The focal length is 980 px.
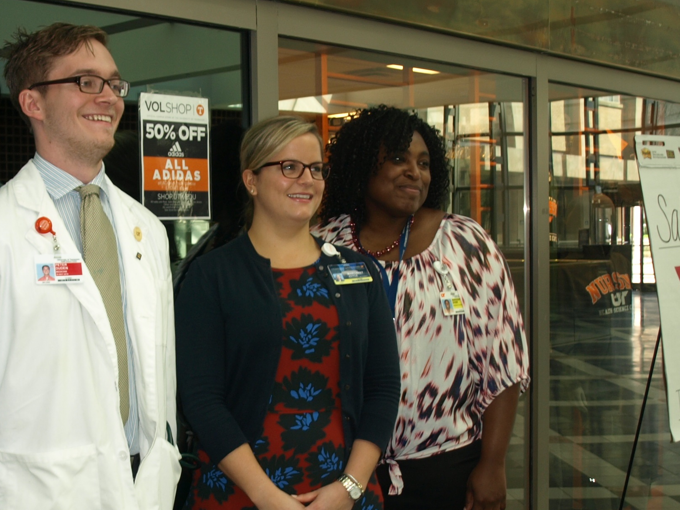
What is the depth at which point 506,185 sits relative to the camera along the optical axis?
390 centimetres

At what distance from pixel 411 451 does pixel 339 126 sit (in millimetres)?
1014

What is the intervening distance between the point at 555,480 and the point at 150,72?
2578 mm

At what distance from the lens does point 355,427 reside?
7.41 feet

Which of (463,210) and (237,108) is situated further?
(463,210)

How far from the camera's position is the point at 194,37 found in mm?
2642

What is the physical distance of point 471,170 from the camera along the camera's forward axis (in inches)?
147

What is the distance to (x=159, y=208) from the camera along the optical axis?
2.55 m

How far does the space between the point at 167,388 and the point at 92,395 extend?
226 mm

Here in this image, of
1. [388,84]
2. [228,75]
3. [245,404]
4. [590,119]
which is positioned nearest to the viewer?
[245,404]

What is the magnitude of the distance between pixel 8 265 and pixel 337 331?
77 centimetres

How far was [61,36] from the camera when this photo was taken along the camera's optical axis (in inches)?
77.5

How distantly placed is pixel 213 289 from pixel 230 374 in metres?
0.19

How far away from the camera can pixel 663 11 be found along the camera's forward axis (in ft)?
15.1

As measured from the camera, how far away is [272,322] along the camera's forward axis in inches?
84.7

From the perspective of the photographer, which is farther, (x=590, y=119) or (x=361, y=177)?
(x=590, y=119)

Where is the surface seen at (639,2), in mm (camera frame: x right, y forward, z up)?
(1268, 4467, 1075)

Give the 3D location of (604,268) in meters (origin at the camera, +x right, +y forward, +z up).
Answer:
(1.12, 4.37, -0.06)

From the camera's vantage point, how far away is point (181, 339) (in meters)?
2.17

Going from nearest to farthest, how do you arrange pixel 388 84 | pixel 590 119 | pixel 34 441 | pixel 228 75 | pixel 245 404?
pixel 34 441 → pixel 245 404 → pixel 228 75 → pixel 388 84 → pixel 590 119

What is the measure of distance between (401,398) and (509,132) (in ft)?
5.10

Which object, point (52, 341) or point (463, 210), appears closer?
point (52, 341)

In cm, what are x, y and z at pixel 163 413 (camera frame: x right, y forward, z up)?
(-37, 200, -33)
